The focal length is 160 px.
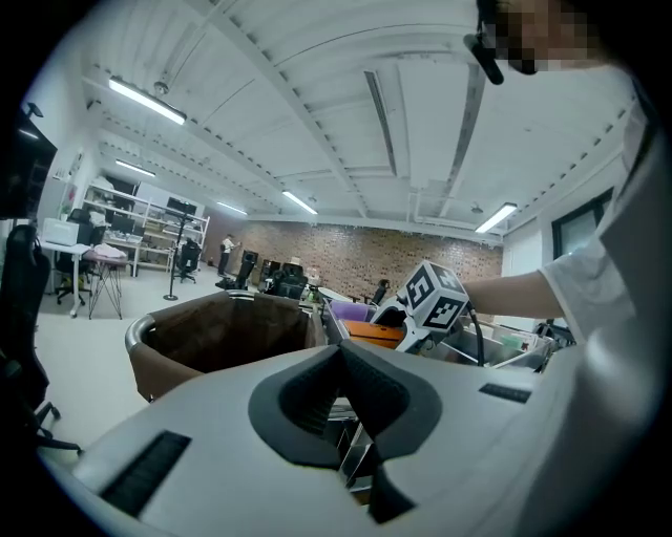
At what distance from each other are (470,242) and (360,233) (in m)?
2.660

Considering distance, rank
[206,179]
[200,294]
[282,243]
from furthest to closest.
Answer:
[282,243]
[206,179]
[200,294]

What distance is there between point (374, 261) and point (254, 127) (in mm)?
3434

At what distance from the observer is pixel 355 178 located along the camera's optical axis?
266.2 cm

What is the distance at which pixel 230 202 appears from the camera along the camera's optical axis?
13.658ft

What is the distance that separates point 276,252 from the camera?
4.755m

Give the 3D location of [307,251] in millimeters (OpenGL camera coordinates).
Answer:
(-841, 424, -4384)

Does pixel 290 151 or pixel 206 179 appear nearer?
pixel 290 151

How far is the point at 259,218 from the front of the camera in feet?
15.564

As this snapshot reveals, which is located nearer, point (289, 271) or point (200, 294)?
point (289, 271)

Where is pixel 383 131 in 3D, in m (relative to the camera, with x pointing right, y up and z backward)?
(0.461, 1.333, -1.251)

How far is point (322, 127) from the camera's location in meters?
1.612

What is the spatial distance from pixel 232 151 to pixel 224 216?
3.342 meters

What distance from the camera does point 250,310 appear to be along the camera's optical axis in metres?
0.485

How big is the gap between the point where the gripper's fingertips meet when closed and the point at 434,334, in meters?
0.181

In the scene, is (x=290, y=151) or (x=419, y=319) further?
(x=290, y=151)

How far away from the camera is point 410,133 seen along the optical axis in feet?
3.766

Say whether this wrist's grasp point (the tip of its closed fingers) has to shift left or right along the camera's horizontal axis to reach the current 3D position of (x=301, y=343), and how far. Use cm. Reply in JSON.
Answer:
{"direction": "left", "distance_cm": 13.0}

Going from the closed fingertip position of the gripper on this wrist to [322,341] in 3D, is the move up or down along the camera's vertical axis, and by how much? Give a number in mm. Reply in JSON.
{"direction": "down", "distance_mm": 85}

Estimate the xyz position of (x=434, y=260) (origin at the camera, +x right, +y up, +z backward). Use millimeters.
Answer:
(2184, 126, -3240)

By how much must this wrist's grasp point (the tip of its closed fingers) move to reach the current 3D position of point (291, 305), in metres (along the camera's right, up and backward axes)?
(-0.161, -0.079, -0.400)

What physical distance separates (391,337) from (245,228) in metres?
6.411

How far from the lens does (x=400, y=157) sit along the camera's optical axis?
5.148 feet

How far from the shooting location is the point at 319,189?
3287 millimetres

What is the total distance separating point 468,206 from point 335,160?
2613mm

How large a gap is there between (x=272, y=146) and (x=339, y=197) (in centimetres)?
183.3

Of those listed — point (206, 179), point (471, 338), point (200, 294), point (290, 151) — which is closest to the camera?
point (471, 338)
